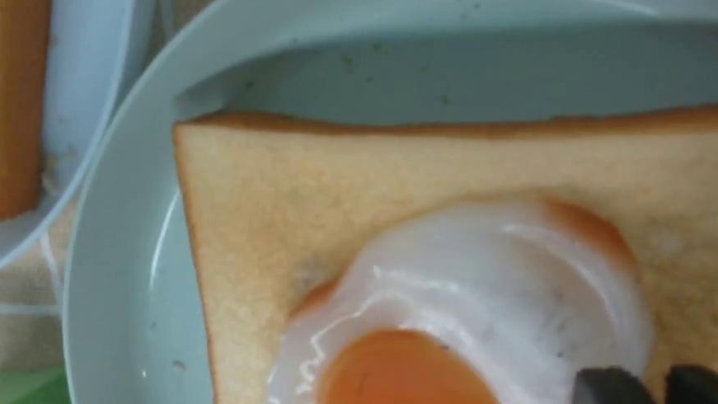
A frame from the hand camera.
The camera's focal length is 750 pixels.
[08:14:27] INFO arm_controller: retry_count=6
What's the camera's distance to point (492, 105)? Report lengths in millimetres. A rough figure will do.
Looks like 143 mm.
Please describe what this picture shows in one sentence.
A close-up from above shows an egg with an orange yolk on a slice of bread on a pale plate, with part of another dish holding something brown at the left.
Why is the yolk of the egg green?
The yolk isn't green; it is orange.
distance camera the point seen at (312, 182)
Report lengths in millimetres. A rough figure will do.
142 mm.
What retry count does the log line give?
The log line gives a retry count of 6.
What is the depth value of point (488, 77)? Report lengths in millimetres. A rough figure will do.
Somewhere near 142 mm.
Tell me if the egg seen at (428, 398) is nearer to the camera than 60 mm.
nope
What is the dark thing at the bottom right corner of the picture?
Probably the gripper's dark fingertips
